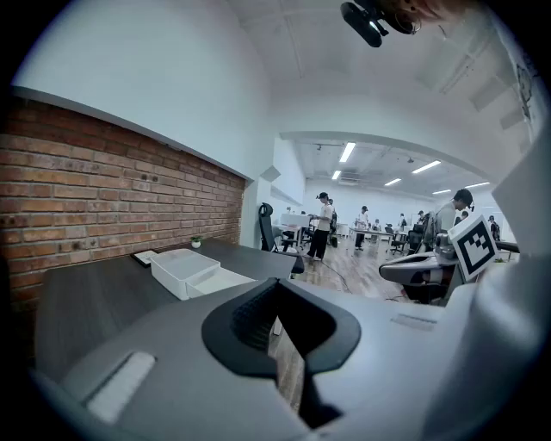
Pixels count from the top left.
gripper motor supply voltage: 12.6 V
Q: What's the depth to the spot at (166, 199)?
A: 68.5 cm
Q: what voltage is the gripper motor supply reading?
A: 12.6 V
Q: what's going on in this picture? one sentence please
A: a wide fisheye view from a gripper shows a dark desk with a white box on it beside a brick wall, with several people standing around a bright open office in the background.
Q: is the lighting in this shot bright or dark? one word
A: bright
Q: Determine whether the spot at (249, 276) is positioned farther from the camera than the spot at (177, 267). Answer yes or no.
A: Yes
